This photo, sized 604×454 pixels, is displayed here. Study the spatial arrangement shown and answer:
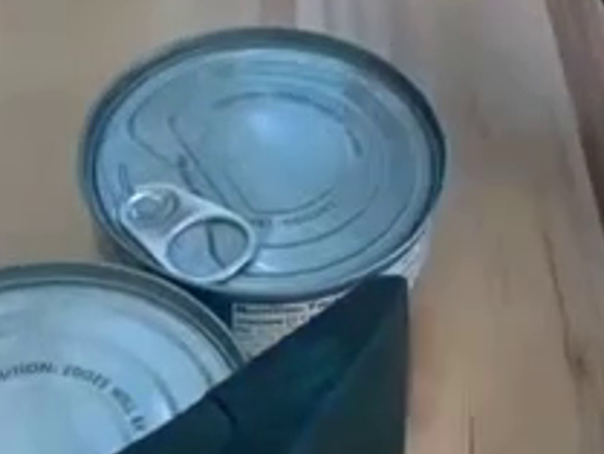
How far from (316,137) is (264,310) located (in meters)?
0.049

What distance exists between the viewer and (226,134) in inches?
9.31

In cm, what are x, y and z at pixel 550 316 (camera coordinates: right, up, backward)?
(6.5, -2.4, -24.1)

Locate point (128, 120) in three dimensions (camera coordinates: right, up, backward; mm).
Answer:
(-40, 26, -237)

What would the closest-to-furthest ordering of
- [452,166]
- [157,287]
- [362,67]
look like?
[157,287] → [362,67] → [452,166]

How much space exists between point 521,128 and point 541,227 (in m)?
0.038

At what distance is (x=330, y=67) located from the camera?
25.1cm

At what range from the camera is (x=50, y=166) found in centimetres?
26.8

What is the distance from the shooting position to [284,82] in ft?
0.812

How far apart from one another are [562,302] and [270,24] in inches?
5.21

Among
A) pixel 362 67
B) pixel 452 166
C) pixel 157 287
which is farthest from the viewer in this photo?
pixel 452 166

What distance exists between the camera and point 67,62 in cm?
29.2

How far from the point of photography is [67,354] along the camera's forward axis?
0.200 meters

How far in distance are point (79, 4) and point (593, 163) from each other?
16.8 cm

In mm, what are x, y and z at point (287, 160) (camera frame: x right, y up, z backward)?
(-3, 16, -232)

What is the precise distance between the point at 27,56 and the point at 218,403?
23.8cm

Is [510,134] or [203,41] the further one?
[510,134]

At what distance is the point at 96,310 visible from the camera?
206 millimetres

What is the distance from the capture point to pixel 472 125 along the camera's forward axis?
11.13 inches

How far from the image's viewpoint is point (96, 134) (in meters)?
0.233

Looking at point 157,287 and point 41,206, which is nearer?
point 157,287

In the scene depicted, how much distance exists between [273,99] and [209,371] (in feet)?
0.253
